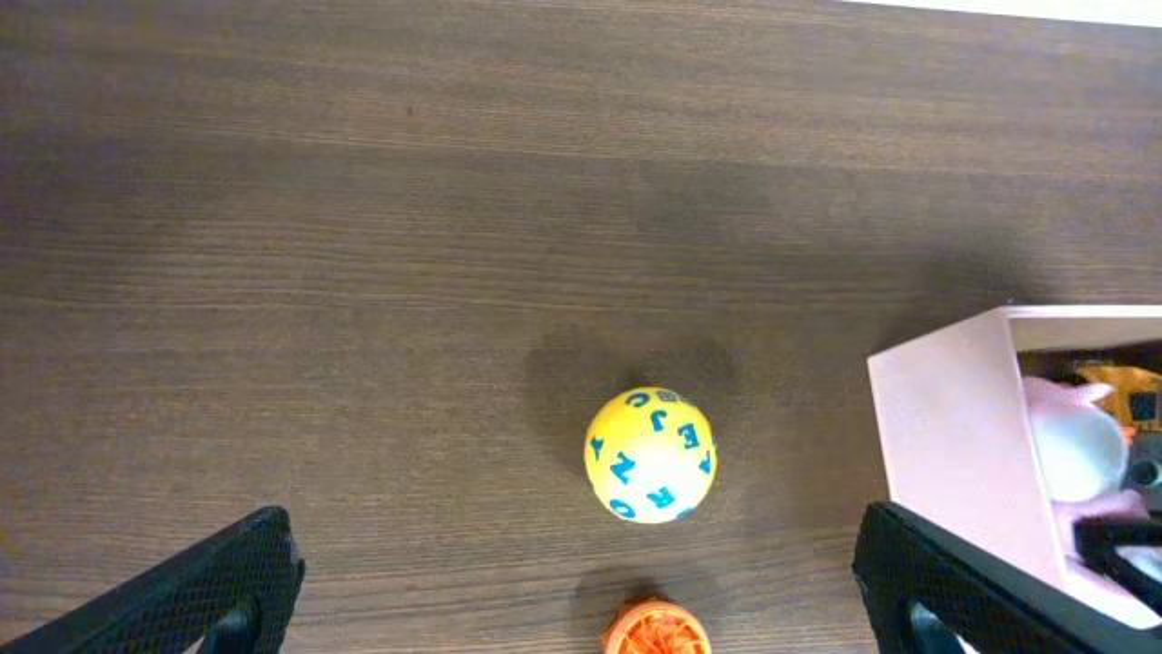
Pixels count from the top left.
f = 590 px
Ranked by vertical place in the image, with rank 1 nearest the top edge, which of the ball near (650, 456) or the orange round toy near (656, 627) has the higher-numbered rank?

The orange round toy

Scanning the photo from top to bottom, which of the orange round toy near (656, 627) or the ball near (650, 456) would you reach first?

The ball

